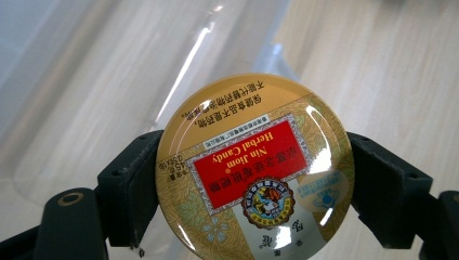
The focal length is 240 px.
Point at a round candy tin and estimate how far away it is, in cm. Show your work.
Location: (256, 161)
Endpoints: (157, 166), (353, 166)
Size in pixels = 353 - 157 = 196 px
True size ≈ 6.4 cm
Distance = focal length · true size / size in pixels = 240 · 6.4 / 196 = 7.8 cm
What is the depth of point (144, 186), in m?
0.074
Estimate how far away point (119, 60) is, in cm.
24.6
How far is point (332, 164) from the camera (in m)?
0.077
